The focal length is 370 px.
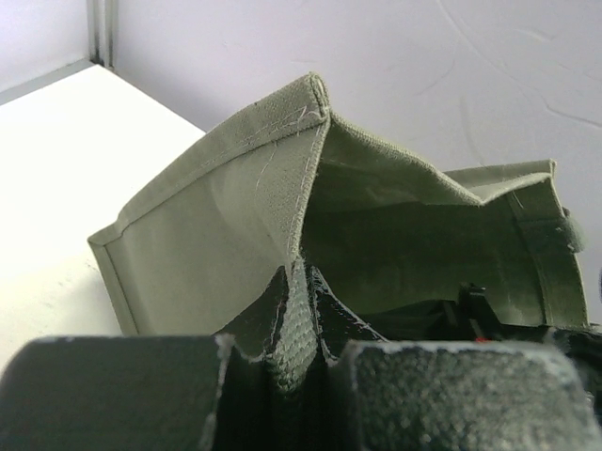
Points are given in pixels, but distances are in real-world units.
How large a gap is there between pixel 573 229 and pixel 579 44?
0.25 m

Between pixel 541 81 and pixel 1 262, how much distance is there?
0.60m

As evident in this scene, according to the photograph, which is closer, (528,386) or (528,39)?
(528,386)

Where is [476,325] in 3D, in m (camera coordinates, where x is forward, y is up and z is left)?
(0.218, -0.057, -0.104)

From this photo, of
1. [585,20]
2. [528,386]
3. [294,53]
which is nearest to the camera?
[528,386]

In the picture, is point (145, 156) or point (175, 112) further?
point (175, 112)

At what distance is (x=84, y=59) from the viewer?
58.7 centimetres

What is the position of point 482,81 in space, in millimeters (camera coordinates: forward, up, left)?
(415, 168, -205)

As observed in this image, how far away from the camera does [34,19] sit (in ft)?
1.58

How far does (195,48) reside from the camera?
0.54 meters

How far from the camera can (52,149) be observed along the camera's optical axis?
1.537 feet

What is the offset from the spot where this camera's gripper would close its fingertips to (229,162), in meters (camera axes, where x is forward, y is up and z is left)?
(0.005, 0.046, 0.030)

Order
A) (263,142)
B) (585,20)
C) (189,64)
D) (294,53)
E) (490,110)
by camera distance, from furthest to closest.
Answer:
(189,64), (294,53), (490,110), (585,20), (263,142)

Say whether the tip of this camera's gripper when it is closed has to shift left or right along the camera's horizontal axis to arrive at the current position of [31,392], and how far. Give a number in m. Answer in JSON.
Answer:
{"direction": "left", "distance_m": 0.023}

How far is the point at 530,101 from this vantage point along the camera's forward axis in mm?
409

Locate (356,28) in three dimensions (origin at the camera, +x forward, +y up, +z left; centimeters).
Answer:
(43.5, 23.8, -6.5)

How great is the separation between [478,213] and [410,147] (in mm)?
283

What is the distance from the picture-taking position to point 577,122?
1.331 feet

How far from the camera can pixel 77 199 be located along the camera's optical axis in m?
0.44

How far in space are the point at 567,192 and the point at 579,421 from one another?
533mm

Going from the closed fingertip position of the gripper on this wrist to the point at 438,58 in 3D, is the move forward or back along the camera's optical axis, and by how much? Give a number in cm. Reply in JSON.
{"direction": "forward", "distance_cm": 26.9}

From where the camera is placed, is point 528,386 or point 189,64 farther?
point 189,64

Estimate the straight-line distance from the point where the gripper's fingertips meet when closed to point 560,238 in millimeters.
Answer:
185

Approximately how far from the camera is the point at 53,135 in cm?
48.2

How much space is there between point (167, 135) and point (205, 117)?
0.282 ft

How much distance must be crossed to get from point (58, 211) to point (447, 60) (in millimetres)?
481

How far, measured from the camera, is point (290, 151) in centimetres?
12.1
